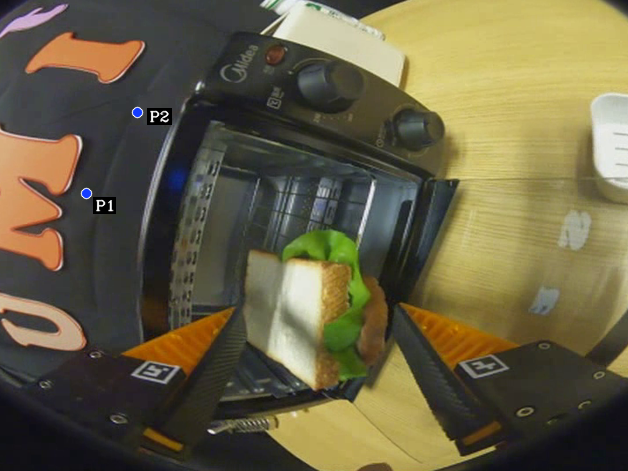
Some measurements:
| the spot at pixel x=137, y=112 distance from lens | 19.7 inches |
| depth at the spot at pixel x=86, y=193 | 19.3 inches |
